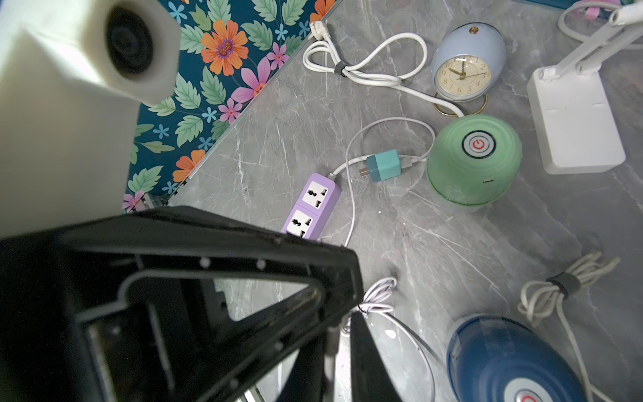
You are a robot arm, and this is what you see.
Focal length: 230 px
the purple power strip near (315, 205) z distance from camera	34.9 cm
the spot at pixel (395, 113) camera depth	38.7 cm
camera depth of the loose teal adapter near (382, 167)	32.1 cm
the spot at pixel (335, 204) to the spot at pixel (242, 321) depth separation	28.3 cm
the pale green grinder near (473, 159) depth value	21.6 cm
